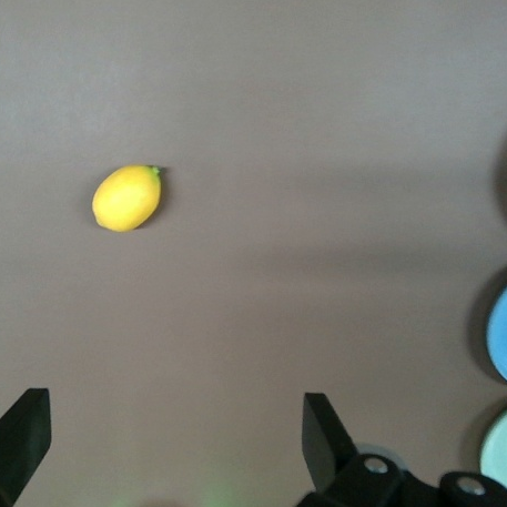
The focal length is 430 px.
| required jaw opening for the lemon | 72 millimetres |
